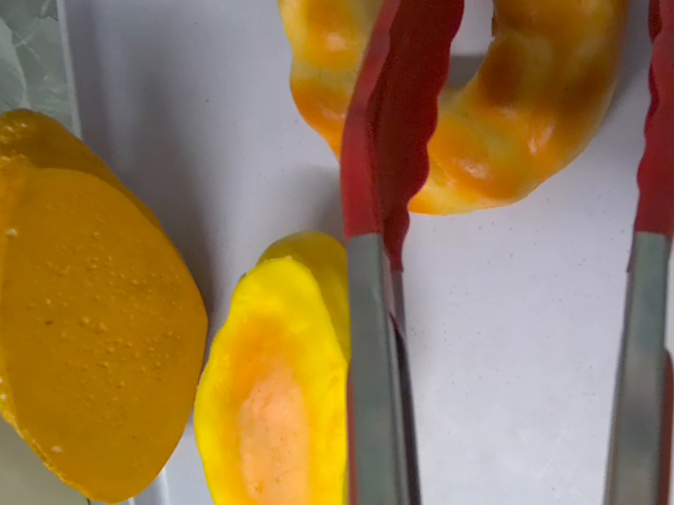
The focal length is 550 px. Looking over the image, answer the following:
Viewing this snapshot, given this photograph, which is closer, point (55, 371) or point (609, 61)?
point (609, 61)

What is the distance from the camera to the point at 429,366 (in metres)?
0.200

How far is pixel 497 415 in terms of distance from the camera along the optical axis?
0.188 metres

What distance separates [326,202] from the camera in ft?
0.693

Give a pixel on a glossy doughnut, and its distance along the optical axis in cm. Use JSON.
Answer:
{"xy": [530, 111], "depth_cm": 14.3}

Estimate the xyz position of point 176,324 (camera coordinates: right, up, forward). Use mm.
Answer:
(-55, -26, 229)

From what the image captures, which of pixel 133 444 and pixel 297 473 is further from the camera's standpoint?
pixel 133 444

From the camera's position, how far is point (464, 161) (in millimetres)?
154

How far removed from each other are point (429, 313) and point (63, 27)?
6.58 inches

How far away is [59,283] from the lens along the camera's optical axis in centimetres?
20.1

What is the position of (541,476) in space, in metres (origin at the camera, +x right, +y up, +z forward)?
(0.074, -0.077, 0.183)

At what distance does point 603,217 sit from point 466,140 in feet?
0.164

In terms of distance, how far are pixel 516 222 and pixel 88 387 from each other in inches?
6.12

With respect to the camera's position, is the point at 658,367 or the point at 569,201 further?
the point at 569,201

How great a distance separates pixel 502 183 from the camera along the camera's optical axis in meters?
0.151

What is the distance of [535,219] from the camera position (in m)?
0.170

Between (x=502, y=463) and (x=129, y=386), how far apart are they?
0.139 m

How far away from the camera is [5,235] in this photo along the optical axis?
0.192 m
